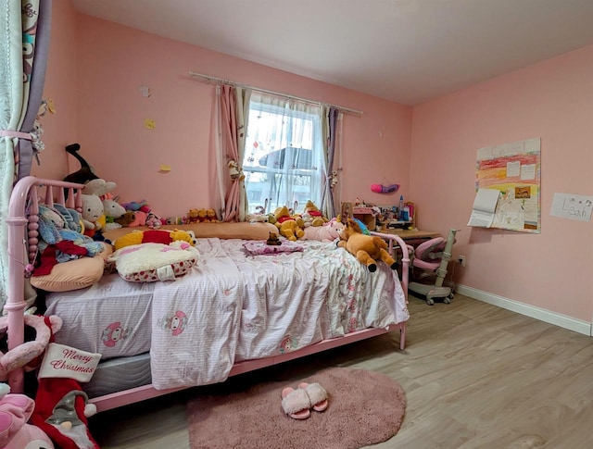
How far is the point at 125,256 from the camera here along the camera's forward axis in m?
1.33

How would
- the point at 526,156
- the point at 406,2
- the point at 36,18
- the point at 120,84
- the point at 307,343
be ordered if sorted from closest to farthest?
the point at 36,18, the point at 307,343, the point at 406,2, the point at 120,84, the point at 526,156

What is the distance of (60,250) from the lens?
1171 millimetres

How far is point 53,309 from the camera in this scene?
112cm

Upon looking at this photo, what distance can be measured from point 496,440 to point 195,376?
1454 mm

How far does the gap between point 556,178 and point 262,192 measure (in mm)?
2873

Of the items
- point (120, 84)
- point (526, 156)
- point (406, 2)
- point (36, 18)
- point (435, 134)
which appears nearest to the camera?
point (36, 18)

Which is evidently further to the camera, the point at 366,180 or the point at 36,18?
the point at 366,180

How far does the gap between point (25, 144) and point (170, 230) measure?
1.33m

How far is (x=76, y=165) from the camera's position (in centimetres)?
222

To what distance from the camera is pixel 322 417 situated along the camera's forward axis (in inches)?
54.3

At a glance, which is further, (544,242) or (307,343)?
(544,242)

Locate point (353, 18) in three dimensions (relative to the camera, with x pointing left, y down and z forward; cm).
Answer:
(-45, -162, 215)

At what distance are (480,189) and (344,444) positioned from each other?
10.1 ft

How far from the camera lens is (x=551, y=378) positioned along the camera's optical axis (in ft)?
5.86

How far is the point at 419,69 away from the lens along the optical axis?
2.94m

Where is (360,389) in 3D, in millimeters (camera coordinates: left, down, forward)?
(-372, 954, 1583)

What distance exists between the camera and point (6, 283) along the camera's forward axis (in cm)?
106

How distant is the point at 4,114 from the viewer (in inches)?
41.6

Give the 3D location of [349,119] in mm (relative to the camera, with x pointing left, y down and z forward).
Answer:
(-686, -1348, 3523)

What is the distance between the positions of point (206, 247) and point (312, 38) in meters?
2.05

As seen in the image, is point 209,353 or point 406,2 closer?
point 209,353

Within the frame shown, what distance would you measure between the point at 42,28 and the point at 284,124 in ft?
7.08
